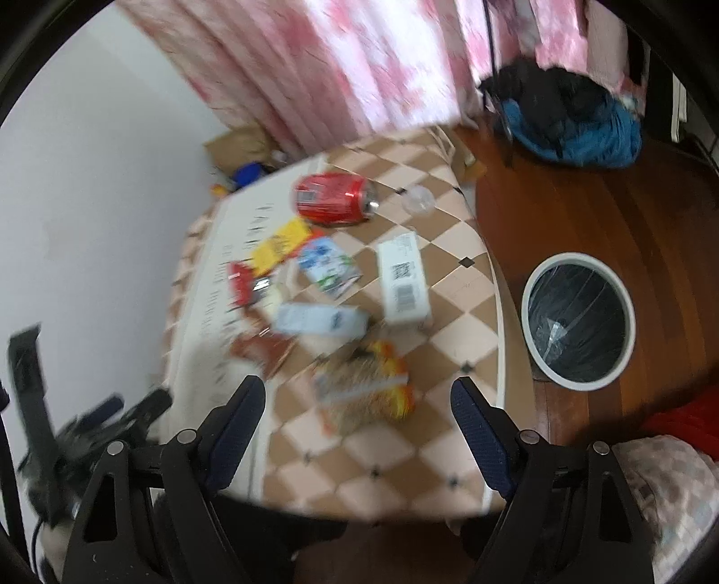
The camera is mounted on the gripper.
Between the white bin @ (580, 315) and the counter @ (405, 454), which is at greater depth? The white bin is further away.
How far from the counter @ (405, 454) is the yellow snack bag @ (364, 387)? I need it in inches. I get 3.3 in.
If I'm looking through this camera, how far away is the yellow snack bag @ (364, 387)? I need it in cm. 27.4 cm, roughly.
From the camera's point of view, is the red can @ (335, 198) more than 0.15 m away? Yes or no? Yes
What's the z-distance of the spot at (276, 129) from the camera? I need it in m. It's roughly 0.810 m from the lens.
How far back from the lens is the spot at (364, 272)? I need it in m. I'd estimate 0.335 m.
